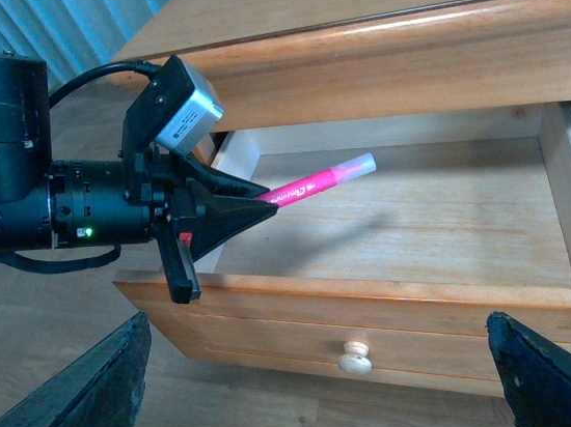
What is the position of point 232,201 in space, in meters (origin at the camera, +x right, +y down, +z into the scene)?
(-0.036, -0.008, 0.277)

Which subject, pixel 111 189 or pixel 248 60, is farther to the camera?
pixel 248 60

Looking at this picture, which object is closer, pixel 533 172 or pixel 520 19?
pixel 520 19

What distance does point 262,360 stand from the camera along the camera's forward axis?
14.85 inches

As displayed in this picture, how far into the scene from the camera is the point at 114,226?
24.6cm

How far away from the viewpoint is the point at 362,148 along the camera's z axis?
0.518 m

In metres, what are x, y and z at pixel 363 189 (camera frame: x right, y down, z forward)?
(0.088, -0.027, 0.470)

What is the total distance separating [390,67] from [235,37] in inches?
5.19

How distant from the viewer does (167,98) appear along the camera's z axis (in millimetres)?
244

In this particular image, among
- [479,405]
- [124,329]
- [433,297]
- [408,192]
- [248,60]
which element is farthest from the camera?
[479,405]

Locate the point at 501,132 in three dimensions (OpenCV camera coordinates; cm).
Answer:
(23.8, -8.9, 45.9)

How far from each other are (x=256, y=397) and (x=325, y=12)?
558 millimetres

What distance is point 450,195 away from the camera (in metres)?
0.432

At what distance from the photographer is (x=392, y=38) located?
310mm

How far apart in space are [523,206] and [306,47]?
10.06 inches

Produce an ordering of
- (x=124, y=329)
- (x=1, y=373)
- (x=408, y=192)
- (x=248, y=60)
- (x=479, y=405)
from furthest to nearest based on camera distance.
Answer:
(x=1, y=373) → (x=479, y=405) → (x=408, y=192) → (x=248, y=60) → (x=124, y=329)

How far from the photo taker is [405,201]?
44.1 cm

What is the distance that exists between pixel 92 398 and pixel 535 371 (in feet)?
0.283

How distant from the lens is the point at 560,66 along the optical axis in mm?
307

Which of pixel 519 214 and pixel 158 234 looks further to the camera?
pixel 519 214

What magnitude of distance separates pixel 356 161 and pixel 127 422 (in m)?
0.281

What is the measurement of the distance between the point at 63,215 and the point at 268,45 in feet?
0.676

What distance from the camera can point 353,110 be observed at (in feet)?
1.226
